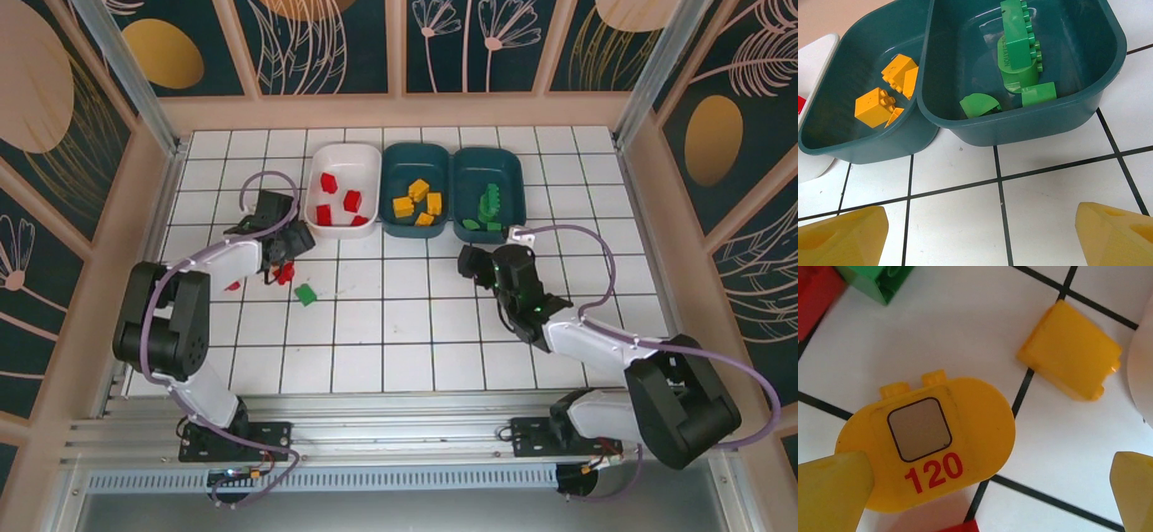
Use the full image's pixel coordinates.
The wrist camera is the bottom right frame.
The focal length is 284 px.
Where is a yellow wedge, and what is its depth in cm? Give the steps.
Pixel: (1070, 350)
Endpoints: (1052, 383), (1095, 324)
Size in the image = √((1095 - 1052)² + (383 - 324)²) = 73 px
Actual size ≈ 3.4 cm
Depth = focal length × actual size / size in the image = 284 × 3.4 / 73 = 13.2 cm
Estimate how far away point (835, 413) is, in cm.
12.3
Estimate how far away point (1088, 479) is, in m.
0.140
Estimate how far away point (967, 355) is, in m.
0.135
